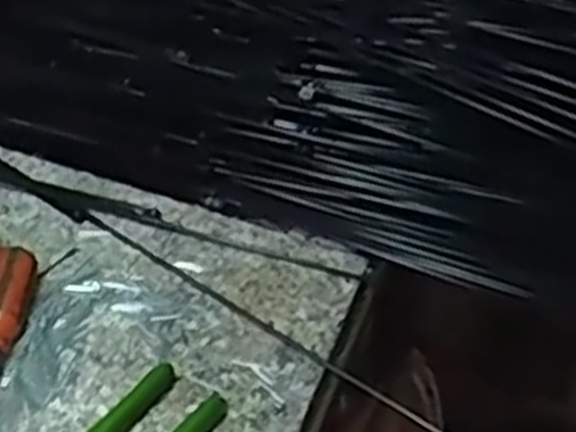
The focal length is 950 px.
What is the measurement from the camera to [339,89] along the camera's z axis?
0.594m

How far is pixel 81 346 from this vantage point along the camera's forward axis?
477 mm

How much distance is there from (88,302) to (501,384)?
966 millimetres

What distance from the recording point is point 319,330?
506 mm

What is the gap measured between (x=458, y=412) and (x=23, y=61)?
3.145 feet

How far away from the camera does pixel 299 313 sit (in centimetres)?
51.3

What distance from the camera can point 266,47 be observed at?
2.017 feet

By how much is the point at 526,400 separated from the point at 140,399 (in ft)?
3.347

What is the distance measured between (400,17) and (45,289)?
10.56 inches

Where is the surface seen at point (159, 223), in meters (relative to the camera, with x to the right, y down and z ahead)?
(-0.075, 0.004, 0.552)

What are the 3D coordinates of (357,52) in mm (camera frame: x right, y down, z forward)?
(43, -101, 595)

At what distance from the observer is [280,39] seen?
0.615 m

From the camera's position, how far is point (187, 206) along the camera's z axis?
0.567 meters

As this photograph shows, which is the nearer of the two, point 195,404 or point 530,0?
point 195,404

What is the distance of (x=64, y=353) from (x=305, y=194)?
0.598 feet

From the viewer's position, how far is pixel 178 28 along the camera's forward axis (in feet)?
2.010

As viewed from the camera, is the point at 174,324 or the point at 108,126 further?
the point at 108,126

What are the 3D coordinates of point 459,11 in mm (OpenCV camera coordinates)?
(101, -121, 573)

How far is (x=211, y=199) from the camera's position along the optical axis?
1.910 feet

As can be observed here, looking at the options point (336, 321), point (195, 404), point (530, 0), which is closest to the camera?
point (195, 404)

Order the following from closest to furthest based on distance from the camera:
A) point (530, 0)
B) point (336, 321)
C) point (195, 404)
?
point (195, 404) → point (336, 321) → point (530, 0)

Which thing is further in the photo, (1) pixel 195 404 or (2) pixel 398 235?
(2) pixel 398 235

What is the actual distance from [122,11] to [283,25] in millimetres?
106
